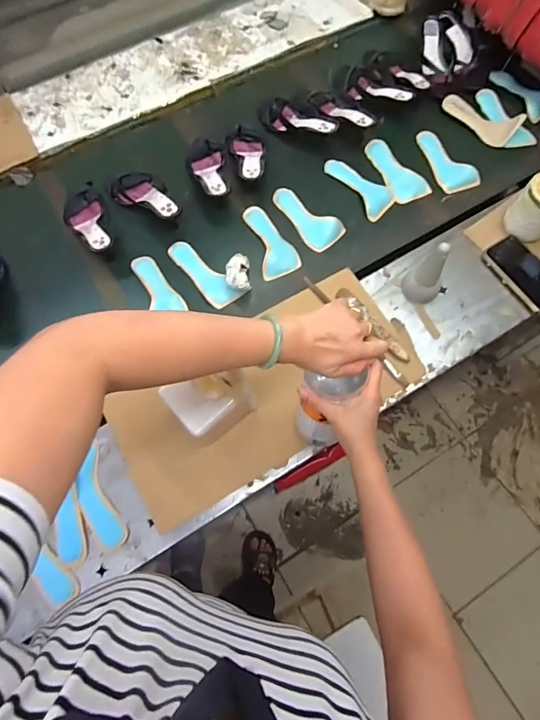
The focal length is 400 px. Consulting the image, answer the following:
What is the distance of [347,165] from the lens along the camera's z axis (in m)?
0.89

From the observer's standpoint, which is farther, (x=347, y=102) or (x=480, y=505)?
(x=480, y=505)

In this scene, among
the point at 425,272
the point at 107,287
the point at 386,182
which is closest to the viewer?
the point at 425,272

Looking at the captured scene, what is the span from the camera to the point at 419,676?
0.38 metres

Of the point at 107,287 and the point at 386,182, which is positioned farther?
the point at 386,182

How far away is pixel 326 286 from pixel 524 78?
77.0 cm

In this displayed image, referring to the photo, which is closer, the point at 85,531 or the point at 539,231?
the point at 85,531

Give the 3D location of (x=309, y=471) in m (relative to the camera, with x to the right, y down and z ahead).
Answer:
(0.133, 0.374, 1.355)

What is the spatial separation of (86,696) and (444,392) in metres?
1.53

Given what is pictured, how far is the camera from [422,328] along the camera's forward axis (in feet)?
2.47

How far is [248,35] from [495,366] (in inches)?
52.71

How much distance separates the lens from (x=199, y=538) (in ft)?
4.26

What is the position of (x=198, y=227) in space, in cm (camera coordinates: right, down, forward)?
(-15.0, -27.8, 84.6)

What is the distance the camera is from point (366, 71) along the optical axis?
0.99 meters

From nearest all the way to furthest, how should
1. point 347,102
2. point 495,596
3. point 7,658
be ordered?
point 7,658, point 347,102, point 495,596

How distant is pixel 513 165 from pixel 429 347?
1.683 feet

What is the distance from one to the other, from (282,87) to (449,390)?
1148 millimetres

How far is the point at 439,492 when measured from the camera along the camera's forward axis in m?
1.39

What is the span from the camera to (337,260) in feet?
2.67

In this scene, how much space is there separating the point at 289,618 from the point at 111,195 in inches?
49.99

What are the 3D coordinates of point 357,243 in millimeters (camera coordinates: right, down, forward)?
(178, -238, 824)

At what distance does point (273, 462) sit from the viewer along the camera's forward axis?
2.163ft

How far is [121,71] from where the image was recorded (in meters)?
1.00
